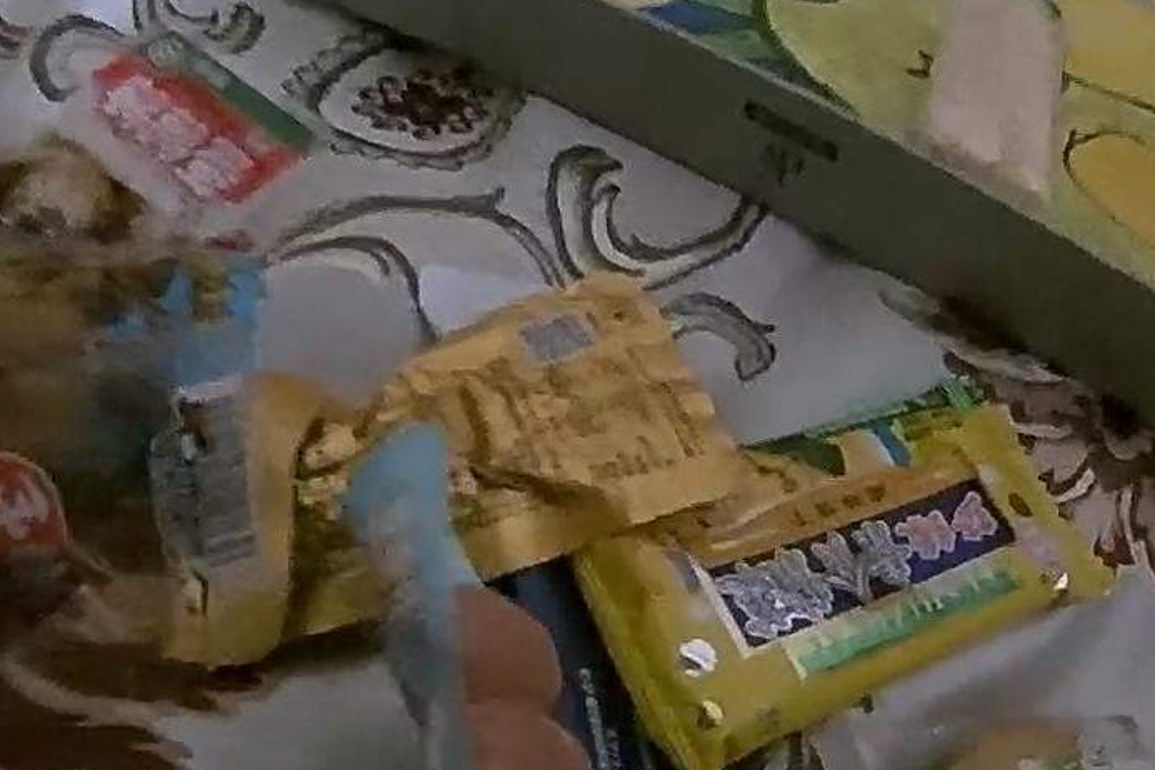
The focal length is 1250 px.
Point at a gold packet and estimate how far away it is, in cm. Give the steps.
Pixel: (894, 535)
Endpoints: (772, 444), (892, 680)
Span in pixels = √((892 - 772)² + (680 - 444)²) = 265 px
True span ≈ 4.7 cm
Distance from the camera = focal length × true span / span in pixels = 1250 × 4.7 / 265 = 22.2 cm
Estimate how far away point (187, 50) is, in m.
0.28
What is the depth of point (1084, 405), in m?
0.25
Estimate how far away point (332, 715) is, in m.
0.19
